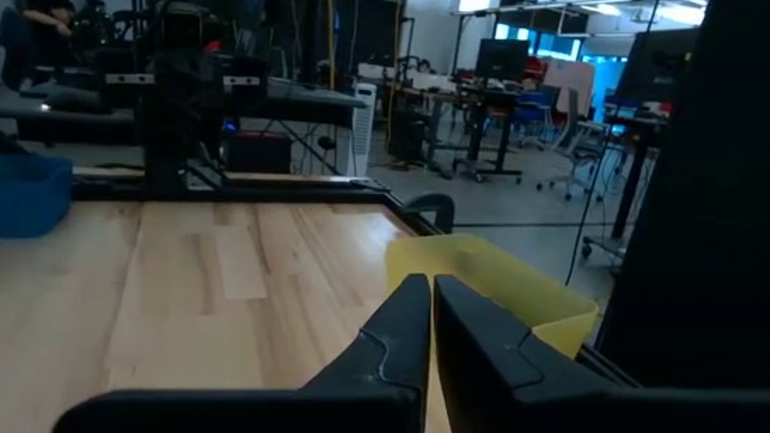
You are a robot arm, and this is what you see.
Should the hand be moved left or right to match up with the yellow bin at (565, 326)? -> right
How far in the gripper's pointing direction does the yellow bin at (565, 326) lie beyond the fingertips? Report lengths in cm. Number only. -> 22.5
